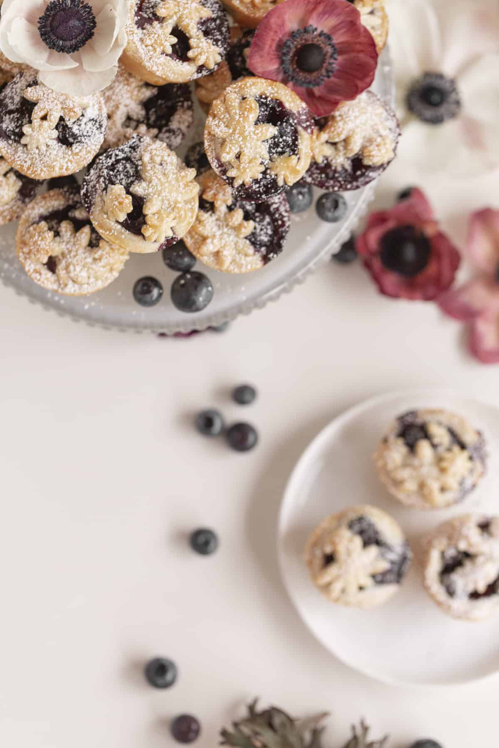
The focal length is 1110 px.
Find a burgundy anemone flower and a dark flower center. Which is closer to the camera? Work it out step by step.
Burgundy anemone flower: at (408, 250), depth: about 58.4 cm
Dark flower center: at (309, 57), depth: about 42.8 cm
Depths: 42.8 < 58.4
Closer: dark flower center
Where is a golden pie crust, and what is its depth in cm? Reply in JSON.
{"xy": [157, 195], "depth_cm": 42.7}
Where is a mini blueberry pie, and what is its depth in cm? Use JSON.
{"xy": [258, 138], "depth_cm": 42.6}
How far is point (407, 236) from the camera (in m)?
0.587
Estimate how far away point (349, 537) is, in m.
0.557
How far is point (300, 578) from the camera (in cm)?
59.1
